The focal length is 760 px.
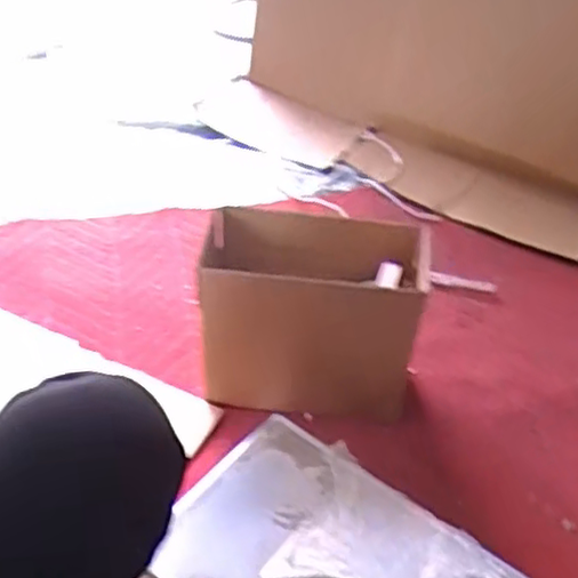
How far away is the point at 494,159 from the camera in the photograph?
1.454 meters

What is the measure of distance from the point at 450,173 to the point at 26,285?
2.631 feet

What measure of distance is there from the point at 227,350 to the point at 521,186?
2.412 feet

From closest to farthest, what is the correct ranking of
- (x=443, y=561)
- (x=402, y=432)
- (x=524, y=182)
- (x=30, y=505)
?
1. (x=30, y=505)
2. (x=443, y=561)
3. (x=402, y=432)
4. (x=524, y=182)

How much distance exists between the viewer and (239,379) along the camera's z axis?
3.346ft

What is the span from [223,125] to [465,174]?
60.4 centimetres

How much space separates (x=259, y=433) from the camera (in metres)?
0.862

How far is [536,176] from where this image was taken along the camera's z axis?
142.2 centimetres

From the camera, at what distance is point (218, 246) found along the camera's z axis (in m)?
0.985

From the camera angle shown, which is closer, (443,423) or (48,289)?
(443,423)

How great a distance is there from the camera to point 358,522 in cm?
77.9

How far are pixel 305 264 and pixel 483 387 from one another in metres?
0.320

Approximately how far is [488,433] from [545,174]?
0.620 metres

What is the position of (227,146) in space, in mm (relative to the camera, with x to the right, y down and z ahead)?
(-132, -309, 1662)

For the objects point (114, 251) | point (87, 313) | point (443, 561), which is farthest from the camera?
point (114, 251)

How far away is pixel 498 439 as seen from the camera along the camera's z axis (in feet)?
3.275

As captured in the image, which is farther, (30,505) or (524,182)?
(524,182)

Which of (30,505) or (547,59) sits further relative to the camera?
(547,59)

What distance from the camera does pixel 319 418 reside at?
101.5cm

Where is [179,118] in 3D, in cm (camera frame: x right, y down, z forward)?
(-23.9, -37.5, 168.9)

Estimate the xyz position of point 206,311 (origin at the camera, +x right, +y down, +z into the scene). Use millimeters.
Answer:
(-102, 28, 942)

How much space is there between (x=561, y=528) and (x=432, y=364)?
0.282 m

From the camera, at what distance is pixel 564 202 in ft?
4.561
